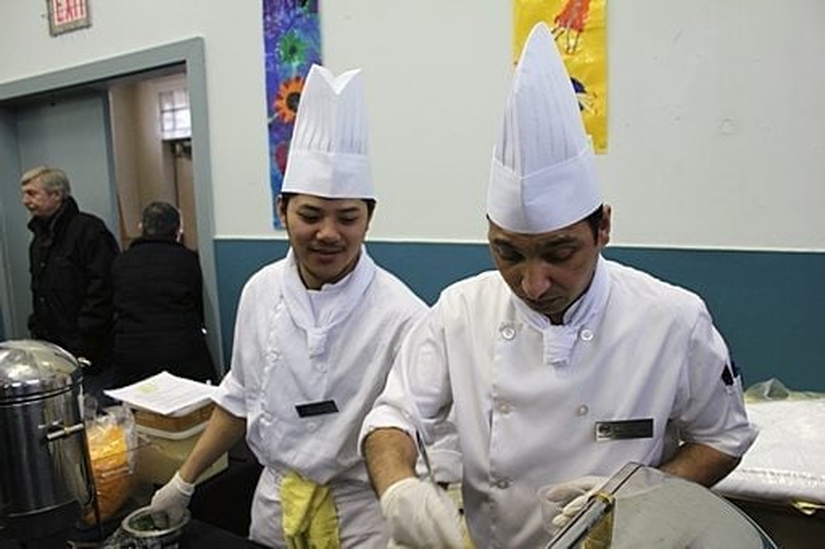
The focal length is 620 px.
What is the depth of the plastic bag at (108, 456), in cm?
125.8
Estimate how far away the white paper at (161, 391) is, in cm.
151.9
